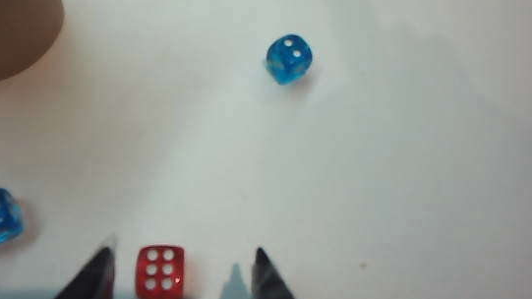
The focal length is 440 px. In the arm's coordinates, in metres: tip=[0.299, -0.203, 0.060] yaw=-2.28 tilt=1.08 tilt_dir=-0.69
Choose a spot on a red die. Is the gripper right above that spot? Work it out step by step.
Red die: pixel (160, 273)
Spot straight below the gripper: (188, 280)
Offset right in the image ≈ -0.006 m
Offset up in the image ≈ 0.001 m
Image right, in the arm's axes = (cos(yaw), sin(yaw)) = (cos(-2.28), sin(-2.28)) = (-0.651, -0.759)
Image up, in the arm's axes = (-sin(yaw), cos(yaw)) = (0.759, -0.651)
Move = offset right * image right + offset up * image up = -0.006 * (-0.651, -0.759) + 0.001 * (0.759, -0.651) = (0.005, 0.004) m
Goal = tip + move = (0.299, -0.203) + (0.005, 0.004) = (0.304, -0.199) m
Length of the move = sqrt(0.005^2 + 0.004^2) = 0.006 m
Lined up (within 0.02 m)? 0.006 < 0.02, so yes
